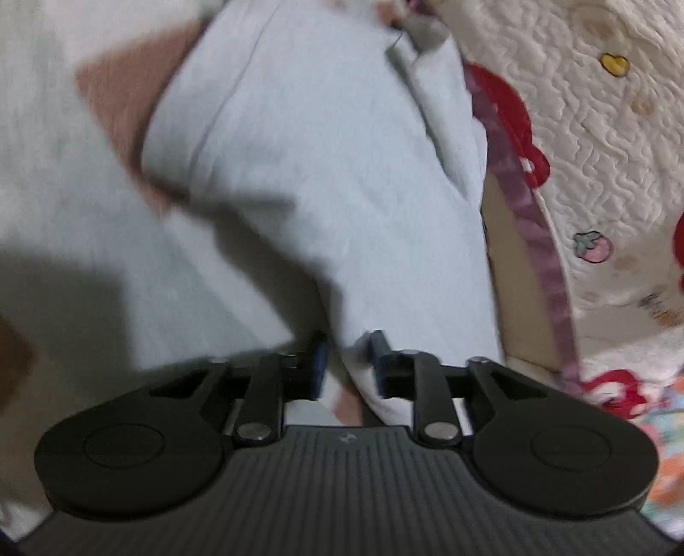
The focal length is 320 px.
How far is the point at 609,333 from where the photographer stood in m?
0.43

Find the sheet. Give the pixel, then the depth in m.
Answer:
[120,99], 0.084 m

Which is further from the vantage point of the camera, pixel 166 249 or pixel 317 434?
pixel 166 249

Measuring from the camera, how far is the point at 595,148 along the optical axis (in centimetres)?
27.9

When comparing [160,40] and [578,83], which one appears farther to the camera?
[578,83]

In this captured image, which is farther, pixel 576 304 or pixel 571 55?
pixel 576 304

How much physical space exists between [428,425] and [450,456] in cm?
1.0

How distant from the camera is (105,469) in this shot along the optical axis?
39mm

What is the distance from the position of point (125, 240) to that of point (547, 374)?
687 mm

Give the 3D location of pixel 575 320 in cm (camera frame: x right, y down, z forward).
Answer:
(39.4, 8.6, 44.1)

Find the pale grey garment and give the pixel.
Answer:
(325,171)

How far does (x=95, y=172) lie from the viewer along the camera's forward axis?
81 millimetres

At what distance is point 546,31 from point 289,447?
0.40m

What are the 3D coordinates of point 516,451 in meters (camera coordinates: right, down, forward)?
(0.035, 0.037, 0.050)

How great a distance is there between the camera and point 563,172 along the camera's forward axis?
31.8cm

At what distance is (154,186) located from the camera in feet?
0.33

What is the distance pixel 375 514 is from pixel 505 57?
386 millimetres

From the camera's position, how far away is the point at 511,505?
3.8cm

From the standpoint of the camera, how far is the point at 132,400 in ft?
0.21
